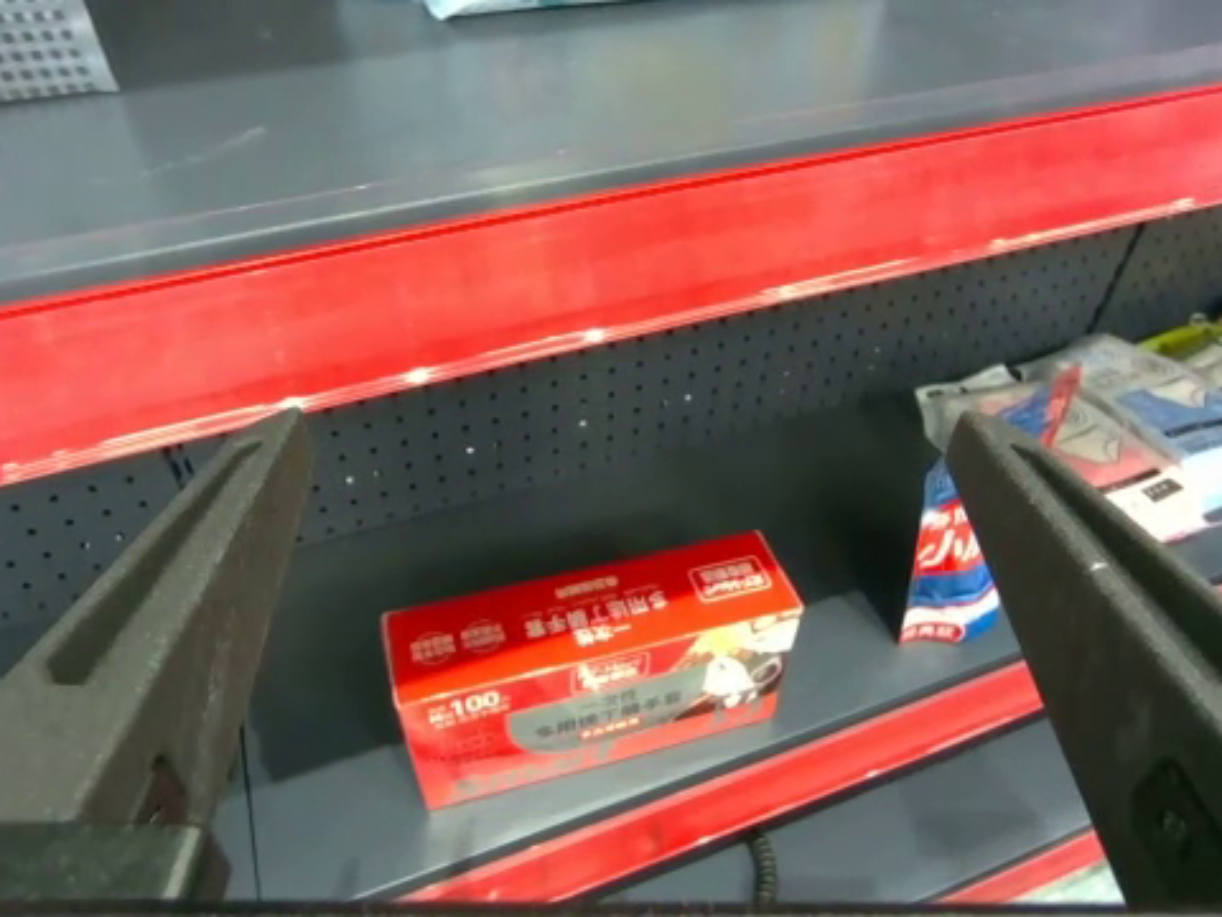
Q1. Longest side of the red box — how long in cm?
A1. 23.5 cm

Q2. Depth of the red box from the viewer in cm?
A2. 46.4 cm

